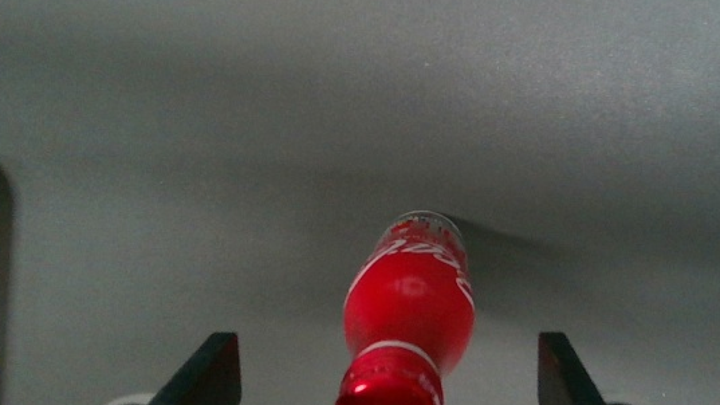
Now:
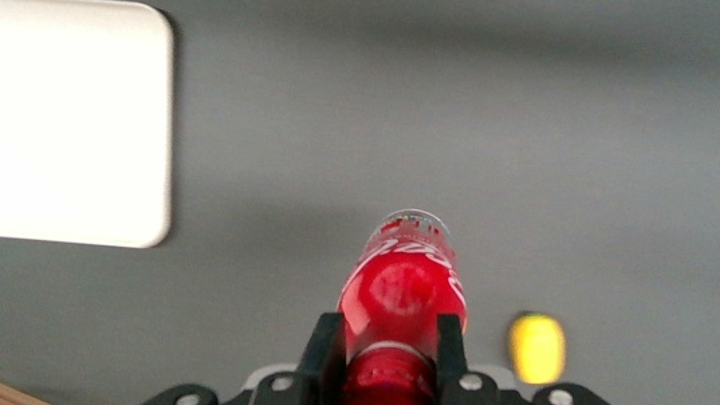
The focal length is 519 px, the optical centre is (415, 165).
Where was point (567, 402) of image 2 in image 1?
on the gripper
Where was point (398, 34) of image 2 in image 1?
[374, 207]
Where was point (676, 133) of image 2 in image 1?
out of view
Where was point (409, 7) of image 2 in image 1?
[394, 160]
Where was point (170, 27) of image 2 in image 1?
out of view
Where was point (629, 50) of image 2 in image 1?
out of view
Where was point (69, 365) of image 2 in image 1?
out of view
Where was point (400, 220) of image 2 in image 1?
moved
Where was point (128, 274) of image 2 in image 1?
out of view
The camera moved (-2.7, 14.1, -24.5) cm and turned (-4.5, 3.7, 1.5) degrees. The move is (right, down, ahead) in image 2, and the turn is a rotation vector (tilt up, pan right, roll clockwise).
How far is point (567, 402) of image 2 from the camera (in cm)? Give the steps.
In image 1: it moves with the camera, so can't triangulate
Estimated depth: about 10.0 cm
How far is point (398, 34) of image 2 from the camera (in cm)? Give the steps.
In image 1: (374, 207)
Lens distortion: small
Without the rotation = (374, 207) rotated by (4.5, -3.7, -1.5) degrees = (341, 168)
Parallax in y = 168 - 34 = 134 px
Pixels from centre = 168 - 165 = 3 px
Depth = (focal length * move down - pixels from centre * move ahead) / parallax = (519 * 14.1 - 3 * (-24.5)) / 134 = (7317.9 - (-73.5)) / 134 = 7391.4 / 134 = 55.2 cm
